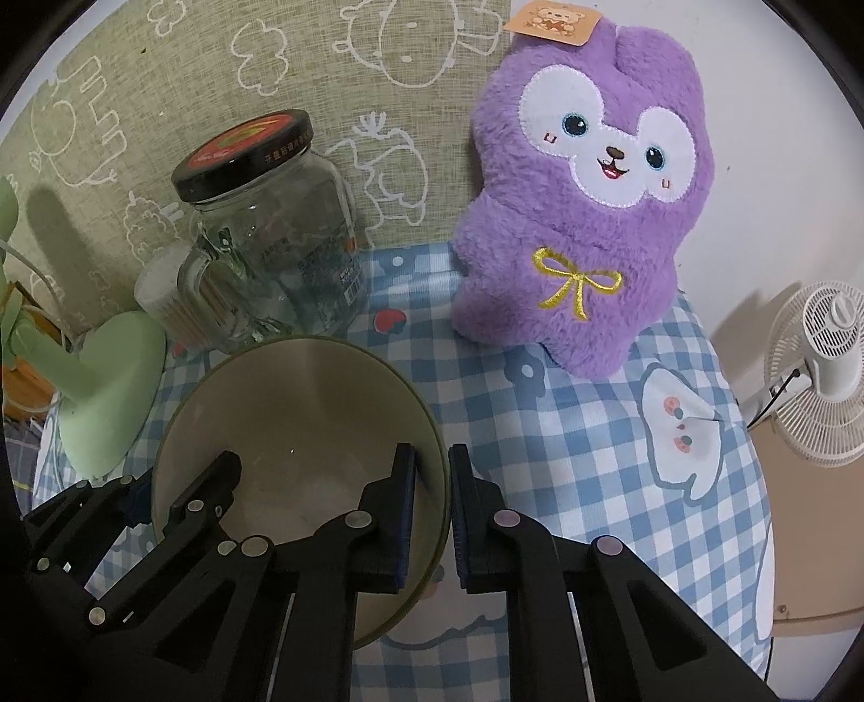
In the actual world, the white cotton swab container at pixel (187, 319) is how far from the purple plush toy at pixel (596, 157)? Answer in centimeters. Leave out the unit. 26.0
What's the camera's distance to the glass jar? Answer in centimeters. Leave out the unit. 12.3
